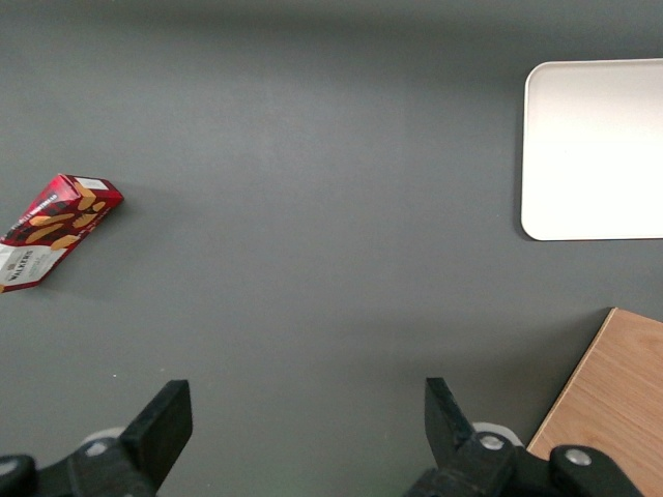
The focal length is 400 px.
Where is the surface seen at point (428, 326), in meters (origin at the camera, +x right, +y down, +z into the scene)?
(0.152, 0.118, 0.651)

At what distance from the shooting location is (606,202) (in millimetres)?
618

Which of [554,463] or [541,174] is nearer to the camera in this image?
[554,463]

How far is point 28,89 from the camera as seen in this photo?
617 mm

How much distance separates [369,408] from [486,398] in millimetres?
195

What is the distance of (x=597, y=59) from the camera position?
1.950ft

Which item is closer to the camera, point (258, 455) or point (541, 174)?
point (541, 174)

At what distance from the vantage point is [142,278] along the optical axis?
651mm

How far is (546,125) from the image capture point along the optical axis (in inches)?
23.88

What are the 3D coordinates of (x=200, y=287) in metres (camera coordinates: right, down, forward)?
(-0.218, 0.054, 0.651)

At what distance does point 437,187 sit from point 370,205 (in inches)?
4.24

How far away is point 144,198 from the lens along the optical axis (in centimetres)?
63.5

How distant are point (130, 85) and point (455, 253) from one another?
568mm

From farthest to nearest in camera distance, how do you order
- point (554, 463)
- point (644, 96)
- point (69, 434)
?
point (69, 434)
point (644, 96)
point (554, 463)

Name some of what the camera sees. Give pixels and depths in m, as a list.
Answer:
- red cookie box [54,233]: 0.589 m

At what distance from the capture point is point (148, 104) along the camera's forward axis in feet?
2.023

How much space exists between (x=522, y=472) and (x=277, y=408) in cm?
62.9

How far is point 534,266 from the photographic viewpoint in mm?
635
